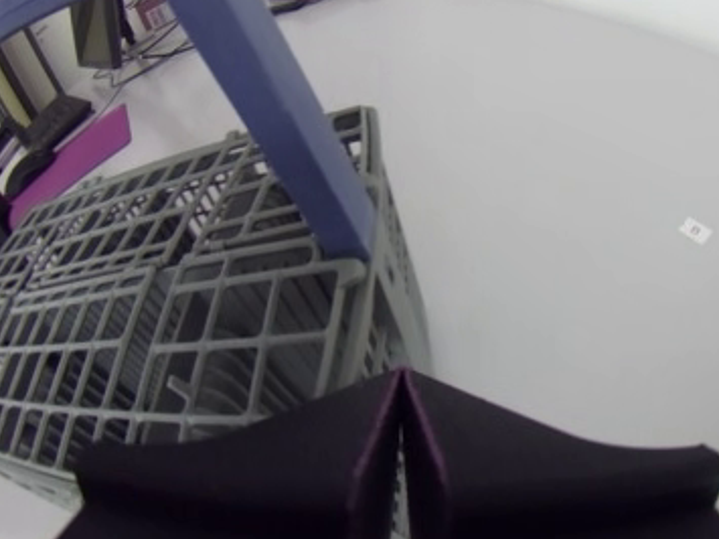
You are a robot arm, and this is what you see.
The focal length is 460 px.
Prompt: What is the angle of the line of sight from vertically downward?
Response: 45°

